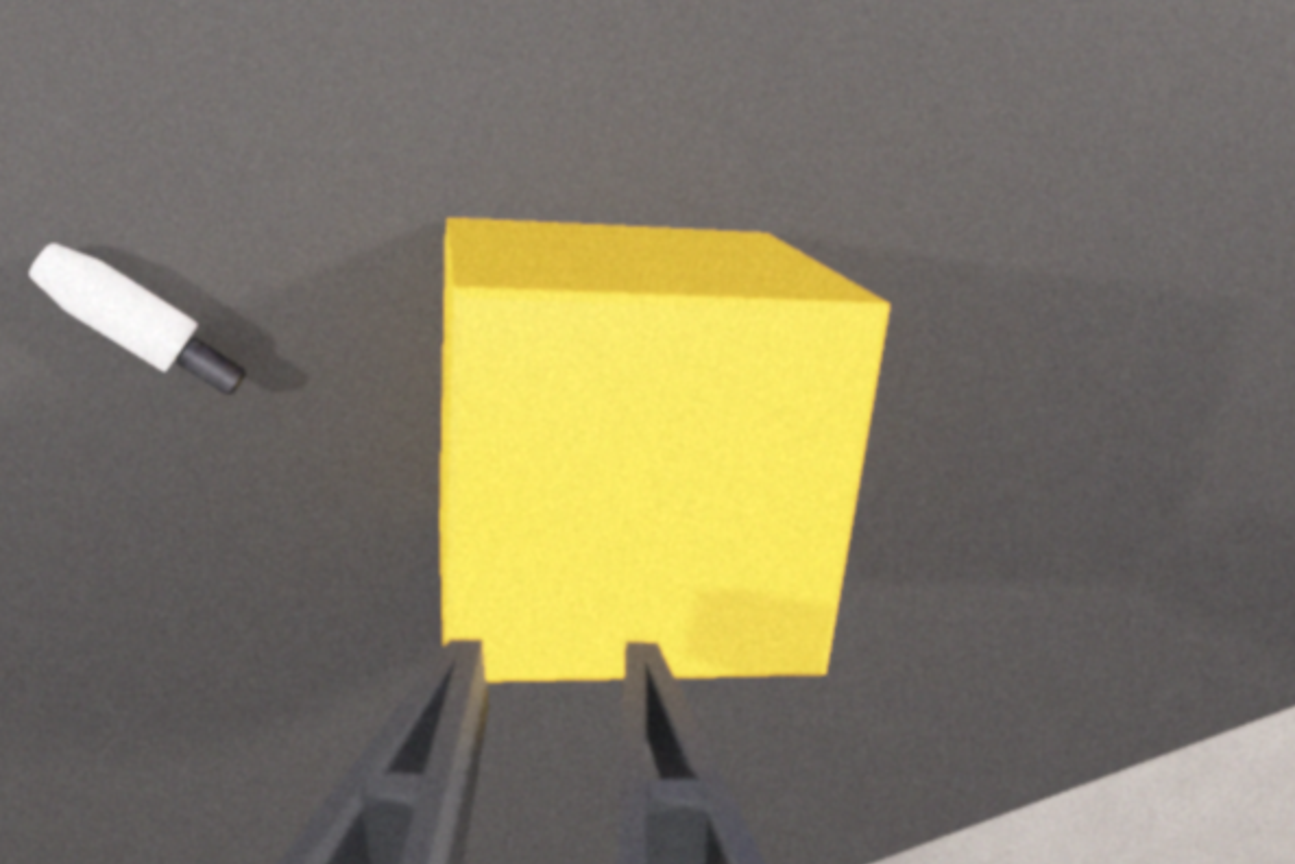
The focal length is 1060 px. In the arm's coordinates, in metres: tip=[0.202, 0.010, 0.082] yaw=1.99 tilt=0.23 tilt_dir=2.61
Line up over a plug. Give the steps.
Plug: pixel (131, 317)
Spot straight below the gripper: (537, 588)
Gap right in the image: about -0.059 m
Gap up in the image: about 0.029 m
Image right, in the arm's axes = (cos(yaw), sin(yaw)) = (cos(1.99), sin(1.99)) = (-0.407, 0.913)
Image up, in the arm's axes = (-sin(yaw), cos(yaw)) = (-0.913, -0.407)
Move = gap right * image right + gap up * image up = -0.059 * (-0.407, 0.913) + 0.029 * (-0.913, -0.407) = (-0.002, -0.066) m
New position = tip + move = (0.202, 0.010) + (-0.002, -0.066) = (0.200, -0.056) m
Distance to move = sqrt((-0.002)^2 + (-0.066)^2) = 0.066 m
Lined up before moving (within 0.02 m)? 0.066 >= 0.02, so no
